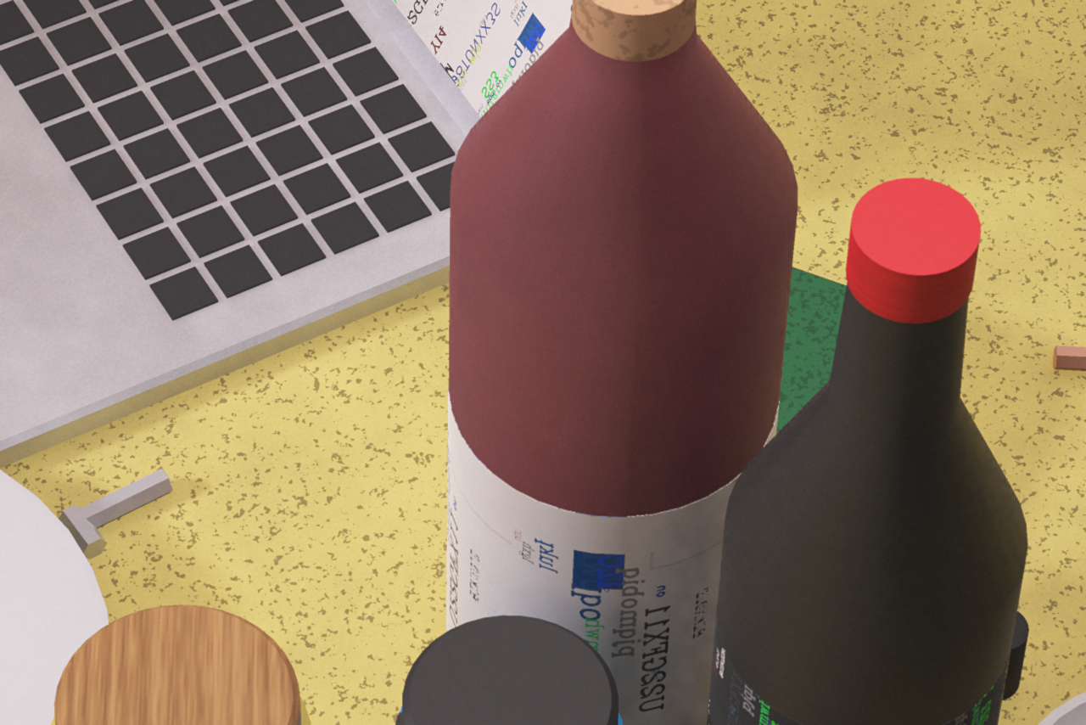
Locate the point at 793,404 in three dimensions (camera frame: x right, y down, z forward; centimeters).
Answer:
(7.6, 1.3, 133.4)

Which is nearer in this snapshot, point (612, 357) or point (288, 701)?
point (612, 357)

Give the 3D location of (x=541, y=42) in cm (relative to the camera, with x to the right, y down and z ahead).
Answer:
(0.0, -10.1, 139.5)

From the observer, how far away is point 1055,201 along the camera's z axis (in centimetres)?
142.7

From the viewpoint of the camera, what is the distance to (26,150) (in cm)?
141.5

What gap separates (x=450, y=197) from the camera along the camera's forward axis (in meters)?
1.11

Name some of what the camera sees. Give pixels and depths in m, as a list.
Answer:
- bottle (877, 507): 1.061 m

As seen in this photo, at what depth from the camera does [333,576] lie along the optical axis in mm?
1324

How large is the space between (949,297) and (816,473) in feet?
0.23

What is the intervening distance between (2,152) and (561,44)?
1.258 ft

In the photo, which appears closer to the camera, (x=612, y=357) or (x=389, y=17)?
(x=612, y=357)

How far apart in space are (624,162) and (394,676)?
10.97 inches

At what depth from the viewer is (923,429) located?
3.443ft

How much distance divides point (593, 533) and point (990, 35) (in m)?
0.38

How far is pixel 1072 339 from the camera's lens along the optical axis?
139.0 cm

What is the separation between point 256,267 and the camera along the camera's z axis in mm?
1384

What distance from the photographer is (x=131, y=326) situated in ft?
4.49

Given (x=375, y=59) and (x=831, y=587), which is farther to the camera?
(x=375, y=59)
